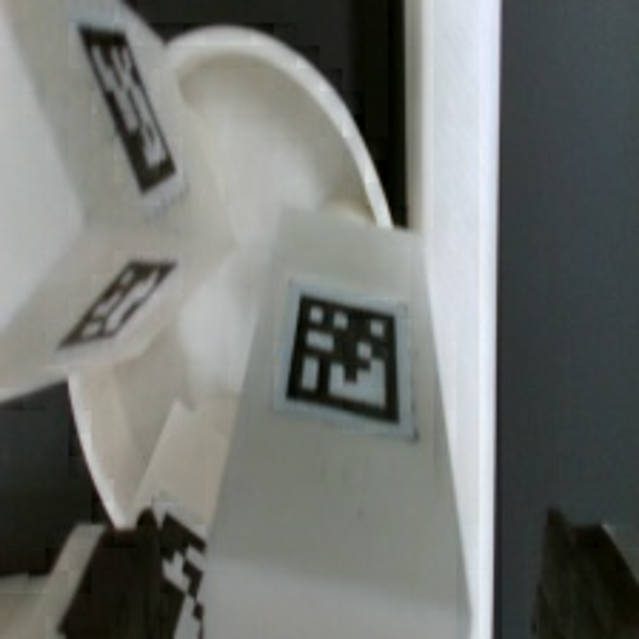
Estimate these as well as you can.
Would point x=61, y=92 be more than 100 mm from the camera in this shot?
Nope.

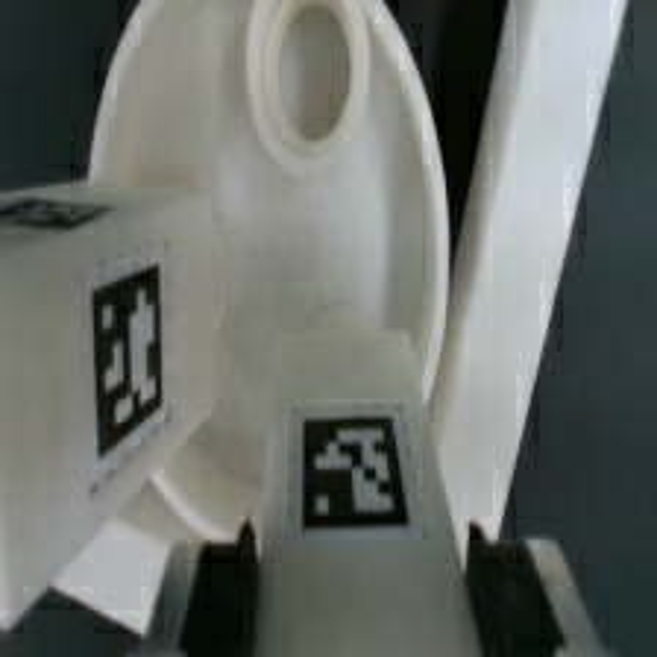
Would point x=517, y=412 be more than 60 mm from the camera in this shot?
Yep.

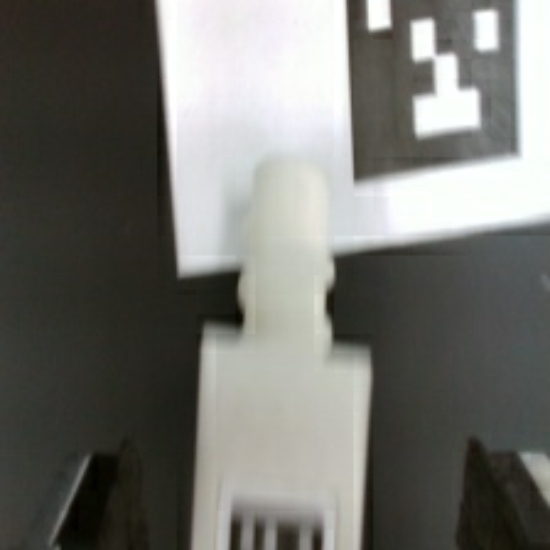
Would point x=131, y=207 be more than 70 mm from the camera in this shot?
Yep.

